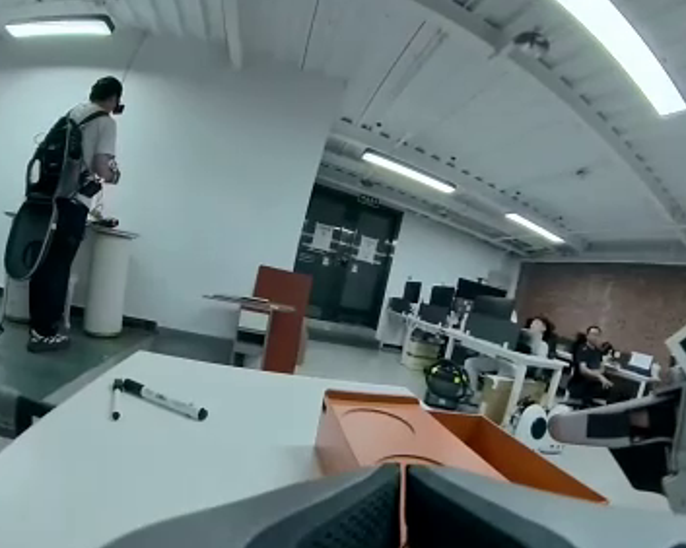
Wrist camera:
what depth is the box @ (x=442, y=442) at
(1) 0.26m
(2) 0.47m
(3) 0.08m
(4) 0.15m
(1)
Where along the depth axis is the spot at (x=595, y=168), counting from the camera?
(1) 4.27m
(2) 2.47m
(2)
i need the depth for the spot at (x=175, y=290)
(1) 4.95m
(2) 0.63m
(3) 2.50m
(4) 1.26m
(3)
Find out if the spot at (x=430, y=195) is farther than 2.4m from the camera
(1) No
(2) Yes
(2)
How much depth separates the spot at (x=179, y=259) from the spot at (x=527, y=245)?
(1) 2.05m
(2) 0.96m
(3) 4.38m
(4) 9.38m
(1)
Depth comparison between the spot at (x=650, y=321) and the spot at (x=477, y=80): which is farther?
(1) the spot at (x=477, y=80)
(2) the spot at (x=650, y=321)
(2)
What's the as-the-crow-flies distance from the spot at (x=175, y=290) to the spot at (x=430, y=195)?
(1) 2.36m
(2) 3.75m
(2)
